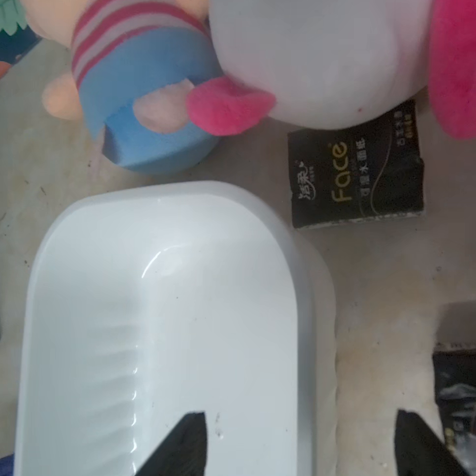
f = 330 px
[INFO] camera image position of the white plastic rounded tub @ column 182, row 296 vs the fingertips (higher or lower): higher
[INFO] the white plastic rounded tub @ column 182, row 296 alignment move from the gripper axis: 6.8 cm to the left, 3.5 cm down
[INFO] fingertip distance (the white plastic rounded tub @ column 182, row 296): 13.7 cm
